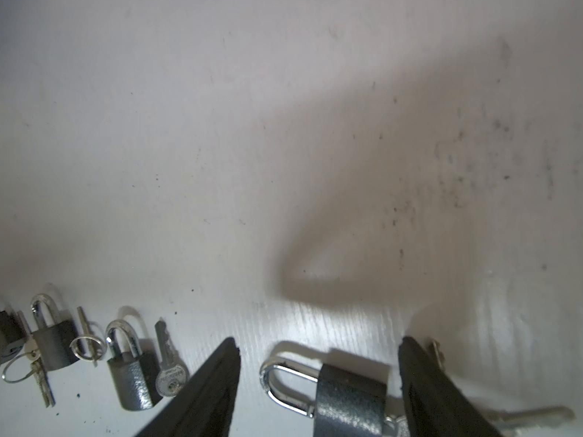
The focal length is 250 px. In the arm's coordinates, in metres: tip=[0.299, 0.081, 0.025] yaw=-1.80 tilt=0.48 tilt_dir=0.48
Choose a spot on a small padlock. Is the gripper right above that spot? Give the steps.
Small padlock: at (53, 338)
Where the gripper would land: (329, 327)
Offset right in the picture ≈ -0.196 m
Offset up in the picture ≈ -0.040 m
Picture right, in the arm's axes = (cos(yaw), sin(yaw)) = (cos(-1.80), sin(-1.80)) = (-0.227, -0.974)
Picture up, in the arm's axes = (-sin(yaw), cos(yaw)) = (0.974, -0.227)
Move = offset right × picture right + offset up × picture up = -0.196 × (-0.227, -0.974) + (-0.040) × (0.974, -0.227) = (0.006, 0.200) m
New position = tip + move = (0.299, 0.081) + (0.006, 0.200) = (0.305, 0.281) m
Length of the move = √(0.006² + 0.200²) = 0.200 m
Lined up (within 0.02 m)? 0.200 ≥ 0.02, so no
